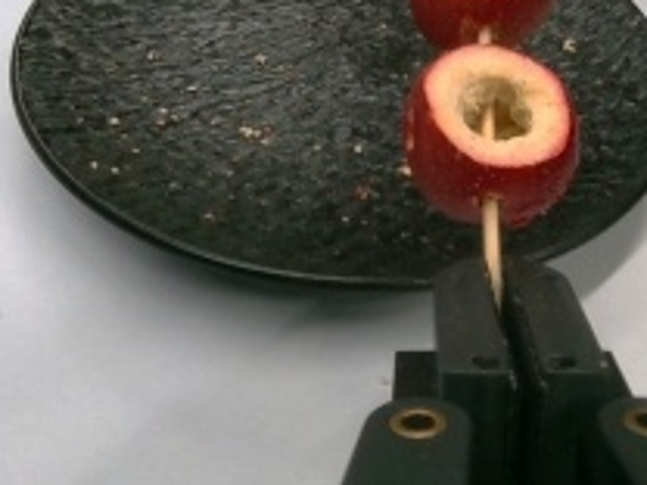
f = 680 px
Please tell me the depth of the plate @ (169,104) as seen from the camera. Roughly is fine.
Close to 22 centimetres.

How far are point (592,153) and the plate @ (169,104) from each other? Roughly is fine.
Close to 13 centimetres.

please estimate depth for point (480,390)
Roughly is fine.
Roughly 8 centimetres from the viewpoint.

